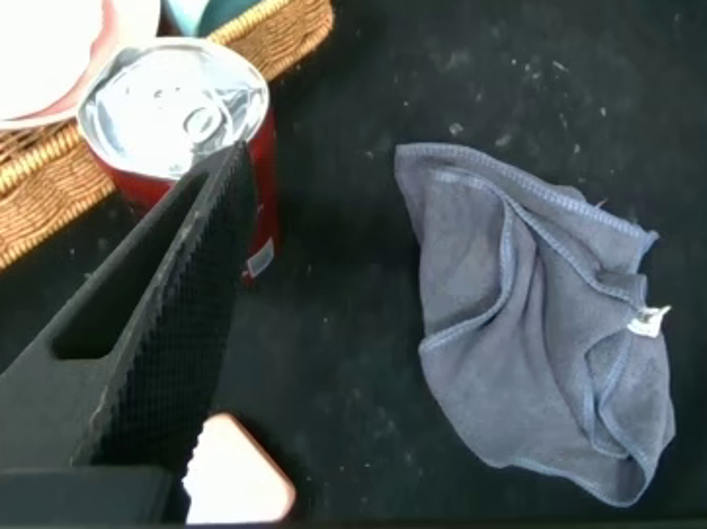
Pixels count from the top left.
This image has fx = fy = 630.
Prompt: Would the limp grey terry cloth at (x=541, y=350) make it through a 60 mm-wide passage? Return JSON.
Response: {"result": false}

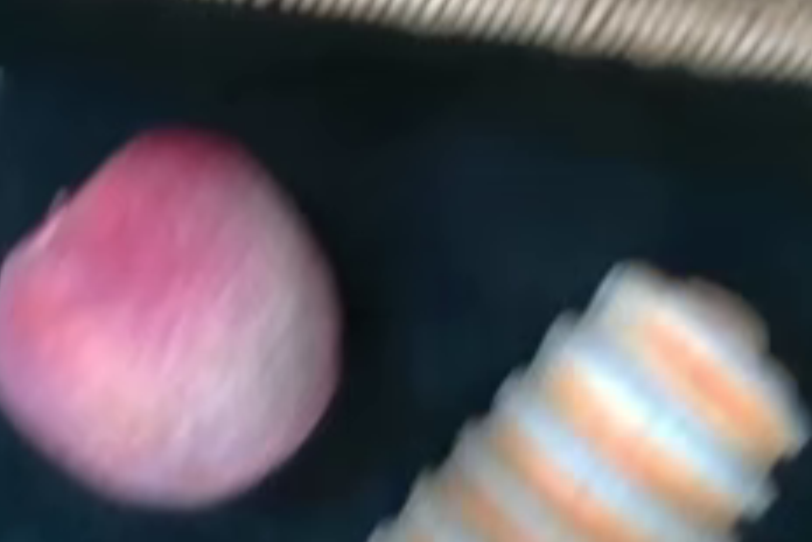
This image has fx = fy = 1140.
Prompt: Would the peach at (x=159, y=351) make it through a 90 mm-wide passage? Return JSON.
Response: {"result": true}

